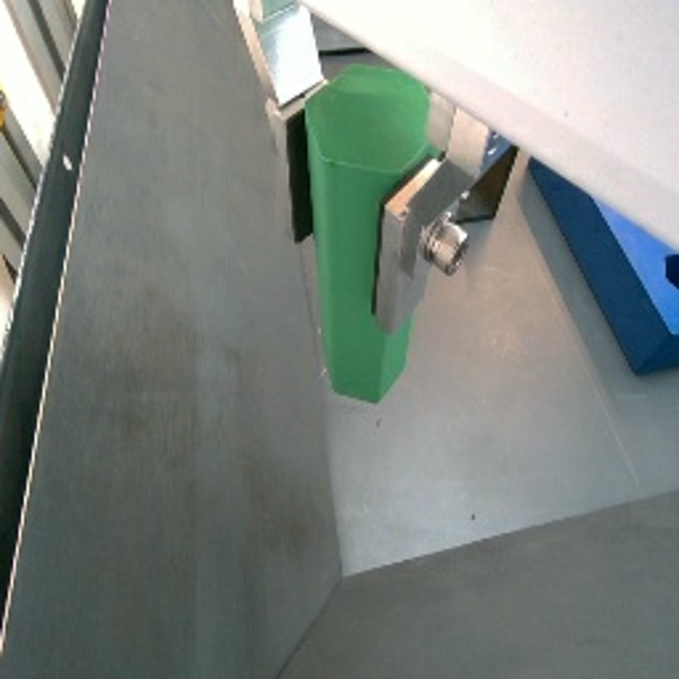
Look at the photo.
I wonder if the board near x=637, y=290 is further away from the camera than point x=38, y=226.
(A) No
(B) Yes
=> B
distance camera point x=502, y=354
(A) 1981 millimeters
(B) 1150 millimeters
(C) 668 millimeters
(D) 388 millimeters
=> D
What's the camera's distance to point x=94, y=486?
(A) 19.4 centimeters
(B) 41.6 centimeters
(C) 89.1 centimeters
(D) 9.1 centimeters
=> A
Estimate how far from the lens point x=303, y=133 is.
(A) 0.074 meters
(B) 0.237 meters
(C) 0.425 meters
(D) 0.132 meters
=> D
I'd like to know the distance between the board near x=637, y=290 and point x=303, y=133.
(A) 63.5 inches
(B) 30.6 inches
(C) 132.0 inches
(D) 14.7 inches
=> D
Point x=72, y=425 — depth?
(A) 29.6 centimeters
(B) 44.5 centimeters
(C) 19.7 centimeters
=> C
